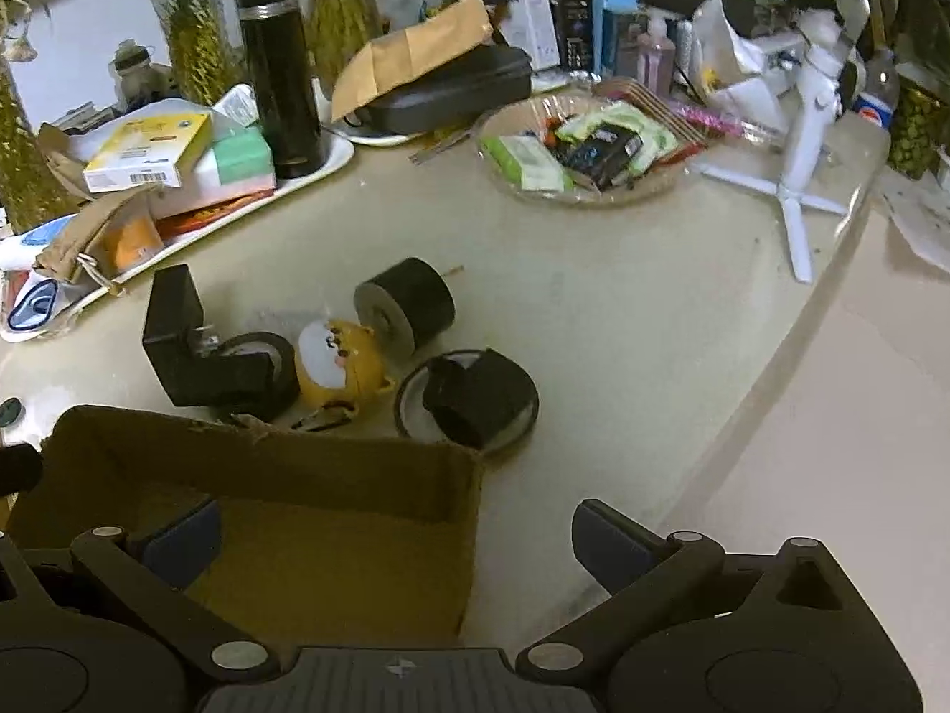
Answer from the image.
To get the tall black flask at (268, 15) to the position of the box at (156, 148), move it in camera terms 11 centimeters to the left, 12 centimeters down and 3 centimeters forward.
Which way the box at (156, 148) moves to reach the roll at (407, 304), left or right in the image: right.
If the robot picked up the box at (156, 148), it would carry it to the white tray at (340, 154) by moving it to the right in the frame.
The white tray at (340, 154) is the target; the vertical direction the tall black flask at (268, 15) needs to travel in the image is down.
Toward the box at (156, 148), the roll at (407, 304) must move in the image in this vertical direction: up.
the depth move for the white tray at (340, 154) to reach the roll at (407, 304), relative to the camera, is closer
